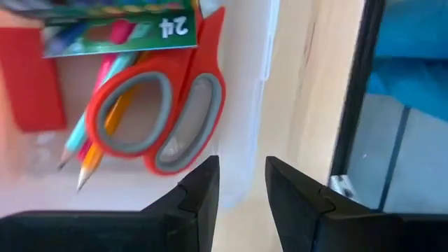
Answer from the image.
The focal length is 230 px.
In this camera frame, the fingers aim at the crayon pack located at (120, 31) once they move up.
Lining my fingers up with the red eraser located at (28, 83) takes a sideways move of 10.9 cm left.
The side offset from the fingertips to the crayon pack located at (120, 31) works out to 6.0 cm left.
In gripper coordinates, the vertical delta from the gripper's pointing axis to the red eraser located at (28, 83) is 3.8 cm up.
For the fingertips to be even with the crayon pack located at (120, 31), the arm must advance 1.8 cm.
